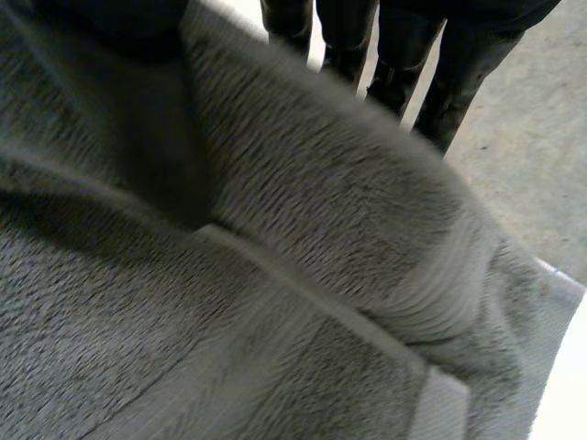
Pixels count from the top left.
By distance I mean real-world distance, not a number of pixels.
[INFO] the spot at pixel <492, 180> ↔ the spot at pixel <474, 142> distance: 7 cm.
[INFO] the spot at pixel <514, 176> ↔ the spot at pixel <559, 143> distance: 7 cm.
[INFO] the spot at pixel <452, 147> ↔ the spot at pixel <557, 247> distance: 21 cm.
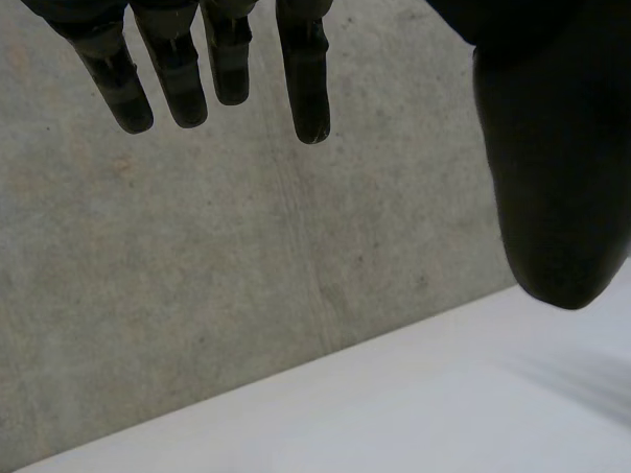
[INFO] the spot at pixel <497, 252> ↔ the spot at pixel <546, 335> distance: 24 cm.
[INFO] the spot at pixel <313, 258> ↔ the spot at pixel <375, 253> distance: 12 cm.
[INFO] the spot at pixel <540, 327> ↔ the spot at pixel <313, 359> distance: 39 cm.
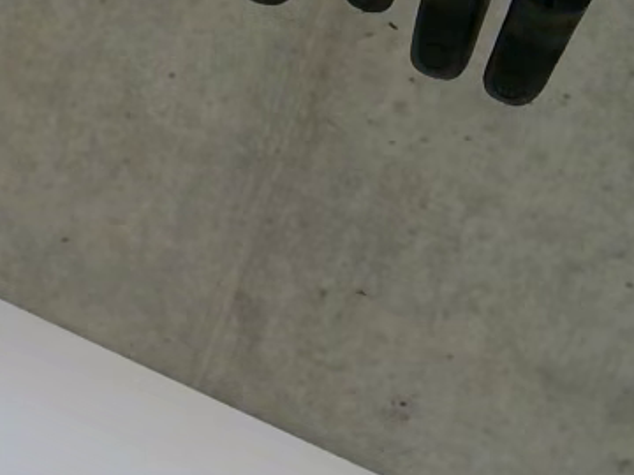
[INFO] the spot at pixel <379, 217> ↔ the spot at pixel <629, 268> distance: 23 cm.
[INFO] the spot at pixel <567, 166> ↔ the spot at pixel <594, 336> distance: 16 cm.
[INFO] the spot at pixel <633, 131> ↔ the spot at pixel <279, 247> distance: 35 cm.
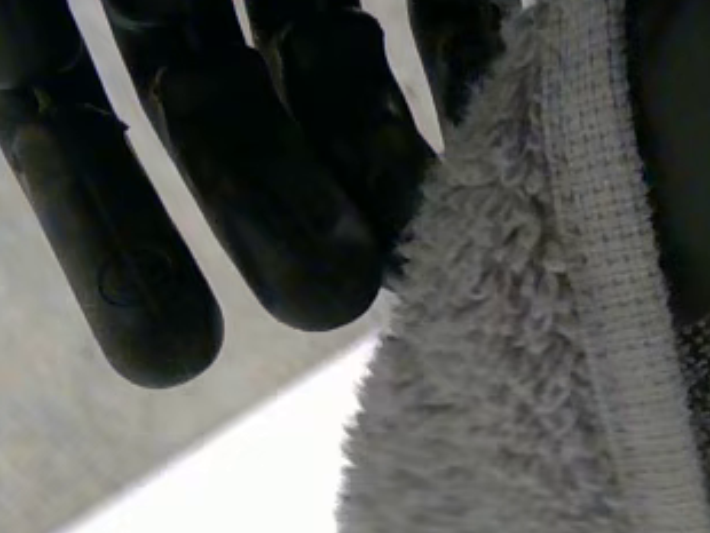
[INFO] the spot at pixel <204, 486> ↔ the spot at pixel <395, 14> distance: 38 cm.
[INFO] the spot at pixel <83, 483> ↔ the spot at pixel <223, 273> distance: 18 cm.
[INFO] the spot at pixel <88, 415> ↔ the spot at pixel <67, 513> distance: 7 cm.
